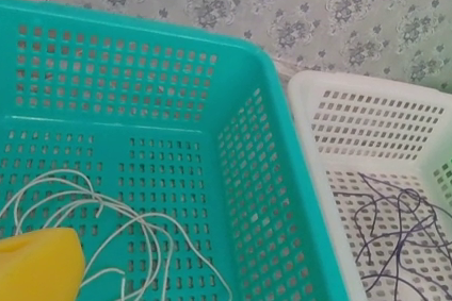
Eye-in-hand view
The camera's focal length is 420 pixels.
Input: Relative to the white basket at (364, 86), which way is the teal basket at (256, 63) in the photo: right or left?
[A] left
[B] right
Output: A
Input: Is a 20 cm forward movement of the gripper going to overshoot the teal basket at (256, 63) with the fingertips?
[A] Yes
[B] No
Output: B
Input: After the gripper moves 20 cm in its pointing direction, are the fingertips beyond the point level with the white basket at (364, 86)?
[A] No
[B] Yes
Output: A
